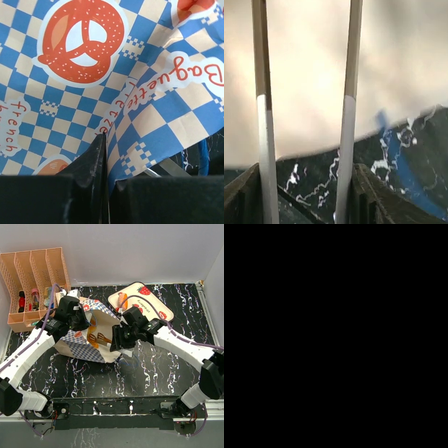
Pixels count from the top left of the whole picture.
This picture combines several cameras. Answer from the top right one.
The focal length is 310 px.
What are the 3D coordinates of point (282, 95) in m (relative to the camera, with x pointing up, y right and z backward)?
(0.016, -0.053, -0.311)

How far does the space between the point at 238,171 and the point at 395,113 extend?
227 mm

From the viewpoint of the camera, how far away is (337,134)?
0.299 meters

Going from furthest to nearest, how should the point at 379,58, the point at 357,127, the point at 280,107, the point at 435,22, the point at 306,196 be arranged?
the point at 306,196, the point at 280,107, the point at 357,127, the point at 379,58, the point at 435,22

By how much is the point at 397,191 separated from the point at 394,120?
0.068m

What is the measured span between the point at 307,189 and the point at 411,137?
0.137 m

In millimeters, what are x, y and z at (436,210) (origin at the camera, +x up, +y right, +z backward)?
(-87, 88, -273)

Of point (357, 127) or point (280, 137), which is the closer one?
point (357, 127)

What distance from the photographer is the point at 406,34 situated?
0.792 feet

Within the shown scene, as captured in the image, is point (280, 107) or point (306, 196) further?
point (306, 196)

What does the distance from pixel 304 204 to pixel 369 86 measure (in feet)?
0.537

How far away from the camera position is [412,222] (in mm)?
74

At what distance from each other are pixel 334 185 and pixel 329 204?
2.6 cm

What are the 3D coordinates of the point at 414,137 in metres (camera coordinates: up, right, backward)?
(-0.021, 0.065, -0.263)

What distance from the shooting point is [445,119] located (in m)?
0.247

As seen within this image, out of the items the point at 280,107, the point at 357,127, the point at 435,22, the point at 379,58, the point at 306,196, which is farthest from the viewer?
the point at 306,196

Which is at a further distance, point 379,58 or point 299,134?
point 299,134

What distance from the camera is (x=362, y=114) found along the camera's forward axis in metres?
0.279

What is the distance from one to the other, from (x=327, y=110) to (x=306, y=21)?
8.1 centimetres

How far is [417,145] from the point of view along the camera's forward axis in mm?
265

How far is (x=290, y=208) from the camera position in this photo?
368 mm

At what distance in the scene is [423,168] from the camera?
0.268m

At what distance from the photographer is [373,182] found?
11.1 centimetres
